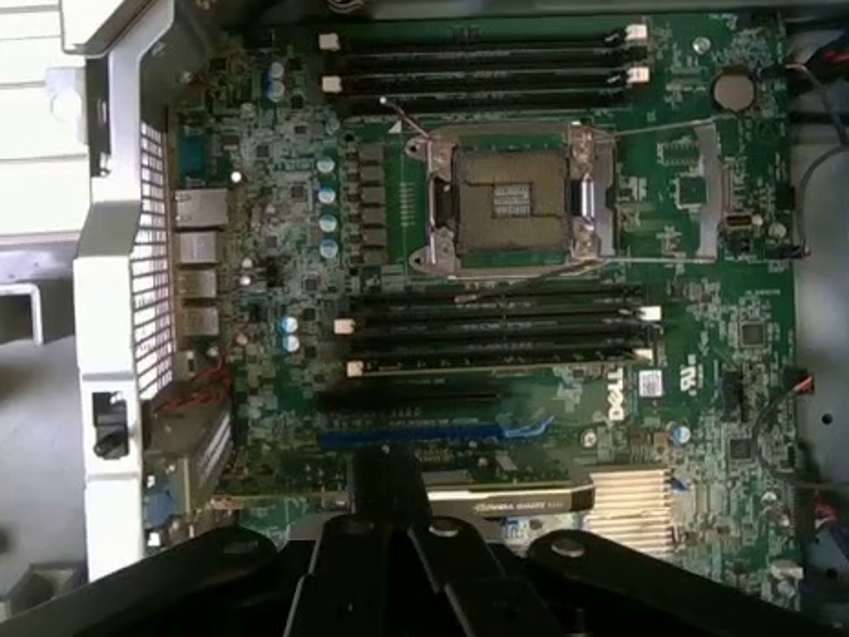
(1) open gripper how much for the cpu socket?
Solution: 8.7 cm
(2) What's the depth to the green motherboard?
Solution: 35.8 cm
